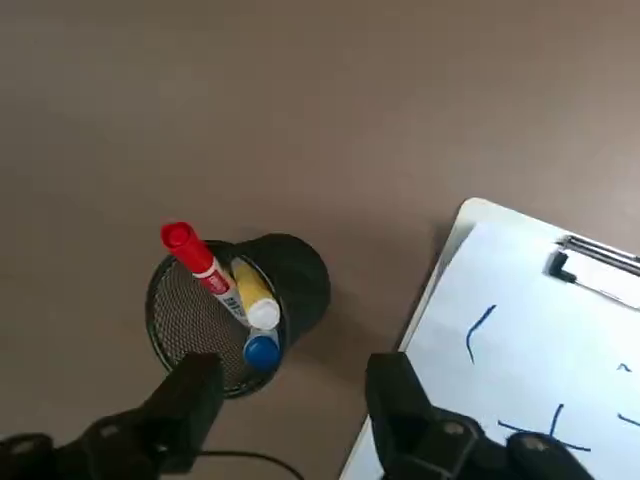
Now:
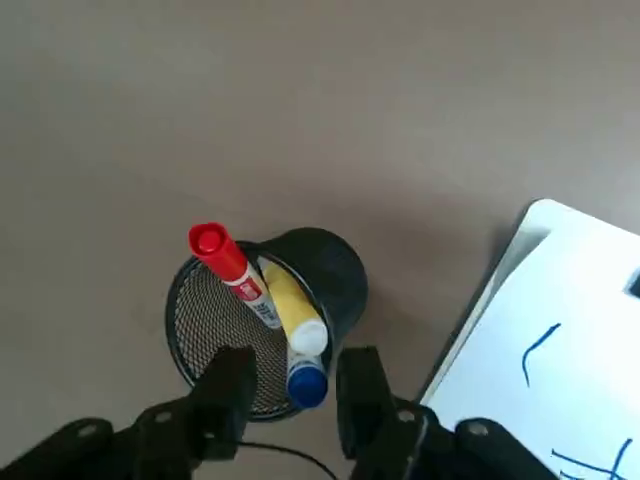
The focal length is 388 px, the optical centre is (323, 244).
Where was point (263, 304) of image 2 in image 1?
[232, 298]
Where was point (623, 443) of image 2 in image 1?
[556, 408]
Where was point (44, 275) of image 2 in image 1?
[36, 292]
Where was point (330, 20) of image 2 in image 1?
[286, 54]
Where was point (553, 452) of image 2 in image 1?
[499, 423]
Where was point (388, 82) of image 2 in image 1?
[337, 104]
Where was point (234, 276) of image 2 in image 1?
[201, 268]
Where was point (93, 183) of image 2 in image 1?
[82, 204]
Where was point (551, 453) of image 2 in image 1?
[497, 423]
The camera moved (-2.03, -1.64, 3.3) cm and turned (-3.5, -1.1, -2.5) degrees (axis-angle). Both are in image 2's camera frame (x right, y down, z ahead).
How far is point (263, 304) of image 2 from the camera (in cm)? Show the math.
In image 1: (232, 298)
Lens distortion: small
Without the rotation = (232, 298) rotated by (3.5, 1.1, 2.5) degrees = (239, 270)
Parallax in y = 270 − 304 = -34 px
Pixels from centre = 270 − 244 = 26 px
Depth = (focal length × move down − pixels from centre × move ahead) / parallax = (388 × (-1.64) − 26 × 3.3) / (-34) = (-636.32 − 85.8) / (-34) = -722.12 / (-34) = 21.2 cm
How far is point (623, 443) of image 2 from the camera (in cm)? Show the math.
In image 1: (556, 408)
Lens distortion: small
Without the rotation = (556, 408) rotated by (3.5, 1.1, 2.5) degrees = (554, 392)
Parallax in x = 554 − 623 = -69 px
Pixels from centre = 554 − 323 = 231 px
Depth = (focal length × move right − pixels from centre × move ahead) / parallax = (388 × (-2.03) − 231 × 3.3) / (-69) = (-787.64 − 762.3) / (-69) = -1549.94 / (-69) = 22.5 cm
